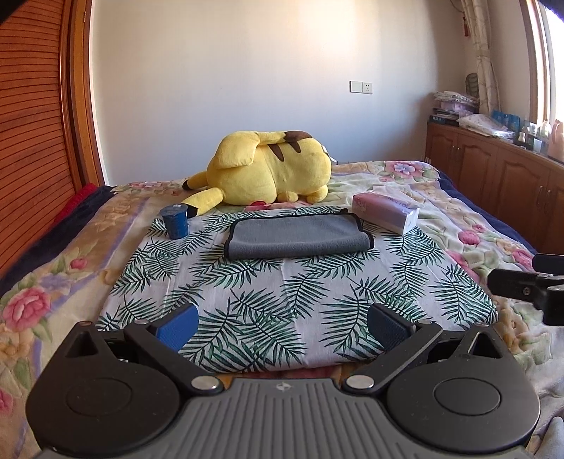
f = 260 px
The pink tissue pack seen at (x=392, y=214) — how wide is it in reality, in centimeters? 7.3 cm
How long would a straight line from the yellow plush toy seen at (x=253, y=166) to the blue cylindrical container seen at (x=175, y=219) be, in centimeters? 28.5 cm
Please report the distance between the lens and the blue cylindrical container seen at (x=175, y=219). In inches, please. 20.9 in
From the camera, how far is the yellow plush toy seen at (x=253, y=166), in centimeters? 71.0 cm
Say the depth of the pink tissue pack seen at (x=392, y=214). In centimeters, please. 55.3 cm
